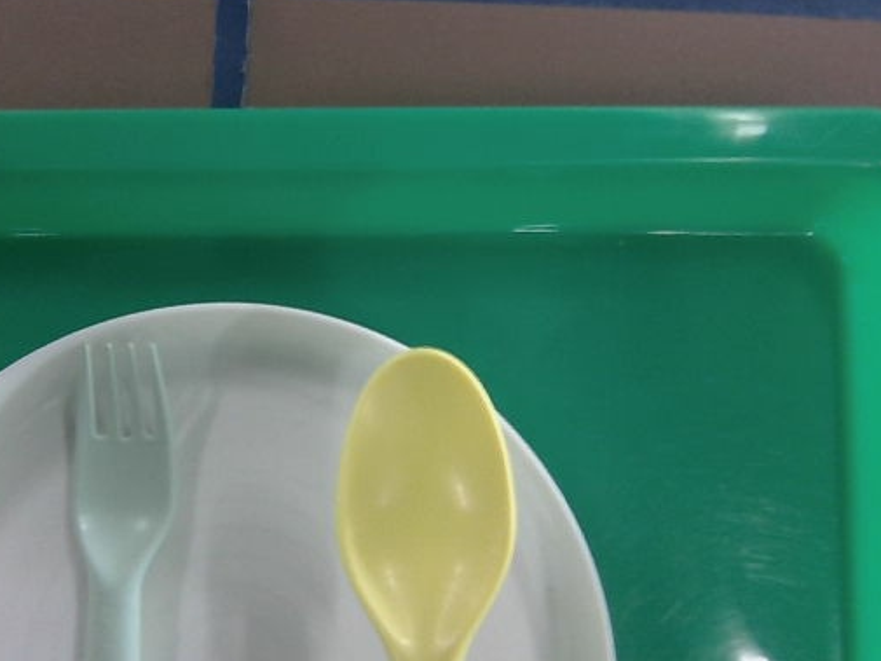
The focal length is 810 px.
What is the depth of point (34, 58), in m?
0.212
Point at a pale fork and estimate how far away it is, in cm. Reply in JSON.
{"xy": [121, 426], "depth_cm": 19.3}
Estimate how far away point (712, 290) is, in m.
0.210
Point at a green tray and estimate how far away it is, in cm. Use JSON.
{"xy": [679, 293], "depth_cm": 21.0}
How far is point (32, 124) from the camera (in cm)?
17.6
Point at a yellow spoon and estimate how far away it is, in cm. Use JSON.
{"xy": [424, 482], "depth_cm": 15.5}
